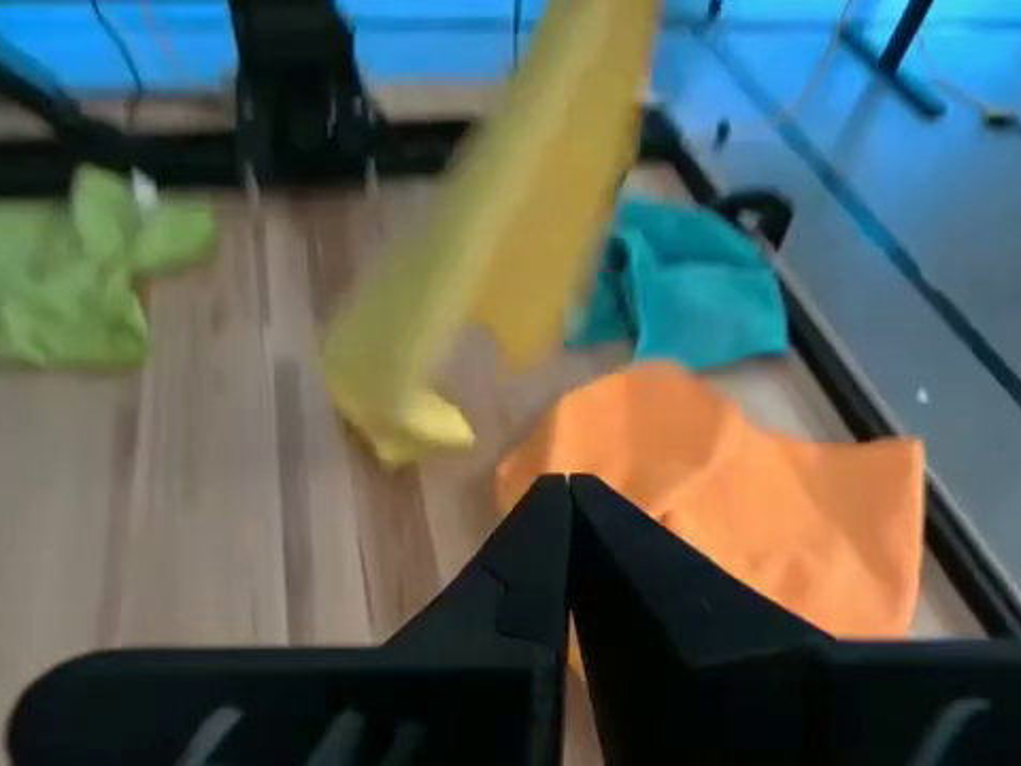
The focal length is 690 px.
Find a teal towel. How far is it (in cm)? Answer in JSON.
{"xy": [677, 288], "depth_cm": 54.1}
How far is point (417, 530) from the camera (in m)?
0.426
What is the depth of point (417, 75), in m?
0.783
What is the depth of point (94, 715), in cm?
3.5
